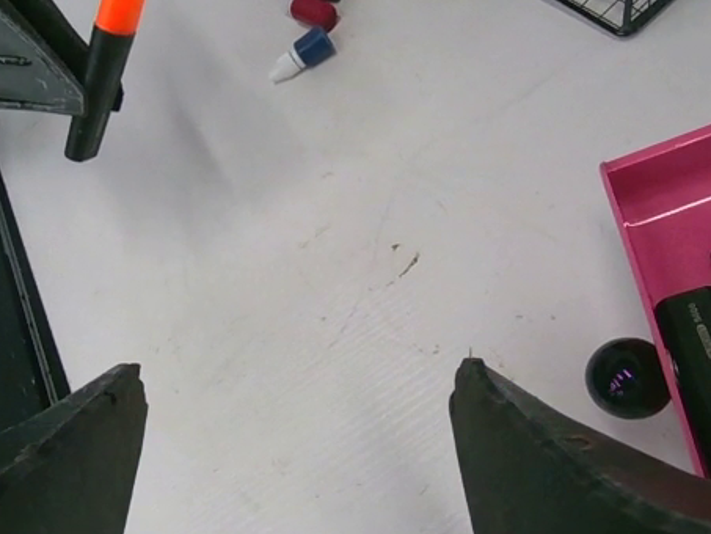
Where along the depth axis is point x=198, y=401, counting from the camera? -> Roughly 40.8 cm.
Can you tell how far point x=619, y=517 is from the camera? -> Roughly 7.3 cm.
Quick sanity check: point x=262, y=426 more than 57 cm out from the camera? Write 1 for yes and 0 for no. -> 0
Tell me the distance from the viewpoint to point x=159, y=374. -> Roughly 42.8 cm.
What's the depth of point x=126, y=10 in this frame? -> Roughly 32.1 cm.
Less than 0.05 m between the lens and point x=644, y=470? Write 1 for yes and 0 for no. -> 0
